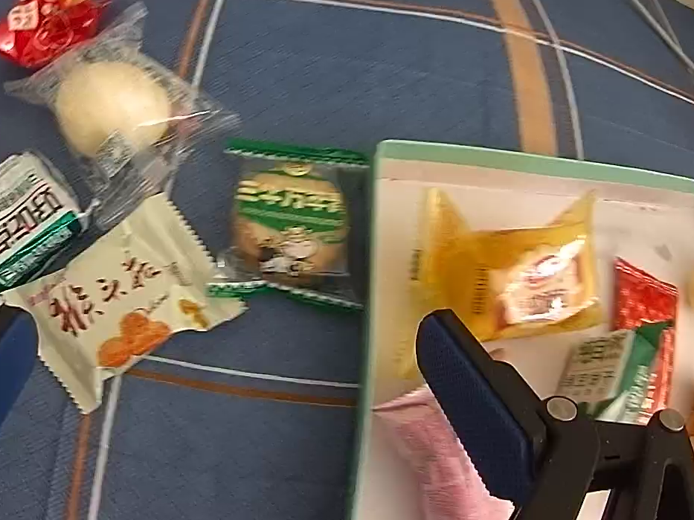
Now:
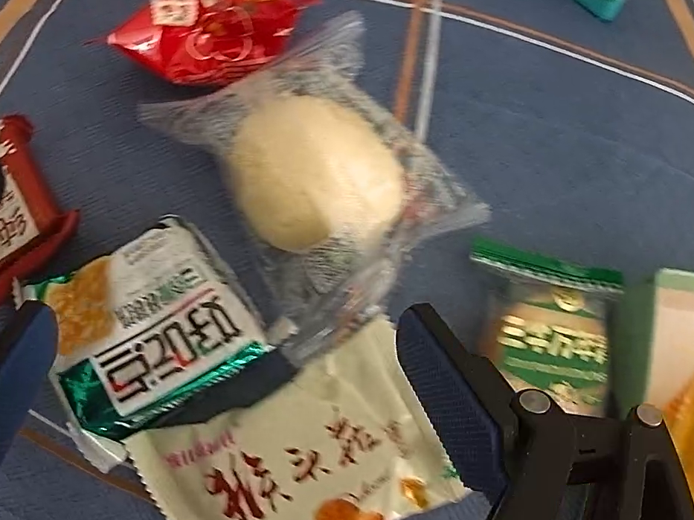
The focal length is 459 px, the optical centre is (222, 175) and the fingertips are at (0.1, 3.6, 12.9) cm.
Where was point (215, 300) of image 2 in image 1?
[48, 189]
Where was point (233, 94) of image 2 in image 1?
[53, 66]
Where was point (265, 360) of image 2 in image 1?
[82, 226]
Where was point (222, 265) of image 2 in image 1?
[55, 172]
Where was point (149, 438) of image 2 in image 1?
[18, 291]
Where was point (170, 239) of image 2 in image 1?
[23, 159]
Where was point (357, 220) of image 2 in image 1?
[123, 126]
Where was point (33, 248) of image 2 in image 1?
out of view
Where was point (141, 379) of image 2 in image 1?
[6, 242]
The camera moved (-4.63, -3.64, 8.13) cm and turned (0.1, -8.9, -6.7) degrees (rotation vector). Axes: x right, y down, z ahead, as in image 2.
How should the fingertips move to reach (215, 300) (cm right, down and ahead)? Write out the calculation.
Match in image 1: (48, 189)
Lens distortion: small
With the camera's turn undone = (48, 189) rotated by (-0.1, 8.9, 6.7) degrees = (125, 174)
Parallax in y = 174 - 300 = -126 px
Pixels from centre = 174 - 175 = -1 px
Depth = (focal length * move down - pixels from centre * move ahead) / parallax = (459 * (-3.64) - (-1) * 8.13) / (-126) = (-1670.76 - (-8.13)) / (-126) = -1662.63 / (-126) = 13.2 cm
Right of the camera = (x - centre x) * depth / focal length = (215 - 222) * 13.2 / 459 = -0.2 cm
Down from the camera = (y - centre y) * depth / focal length = (300 - 175) * 13.2 / 459 = 3.6 cm
From the fingertips = (right, down, depth) - fingertips = (-0.2, 3.6, 13.2) - (0.1, 3.6, 12.9) = (-0.3, 0.0, 0.3) cm
Would closing now pinch that exact spot? yes
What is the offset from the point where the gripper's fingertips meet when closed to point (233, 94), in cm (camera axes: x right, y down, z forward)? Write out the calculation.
Match in image 1: (53, 66)
Lens distortion: too large to triangulate
Depth by eye ~ 14.3 cm
Right of the camera = (x - centre x) * depth / focal length = (233 - 222) * 14.3 / 459 = 0.3 cm
Down from the camera = (y - centre y) * depth / focal length = (94 - 175) * 14.3 / 459 = -2.5 cm
From the fingertips = (right, down, depth) - fingertips = (0.3, -2.5, 14.3) - (0.1, 3.6, 12.9) = (0.2, -6.1, 1.4) cm
Would closing now pinch that exact spot? no
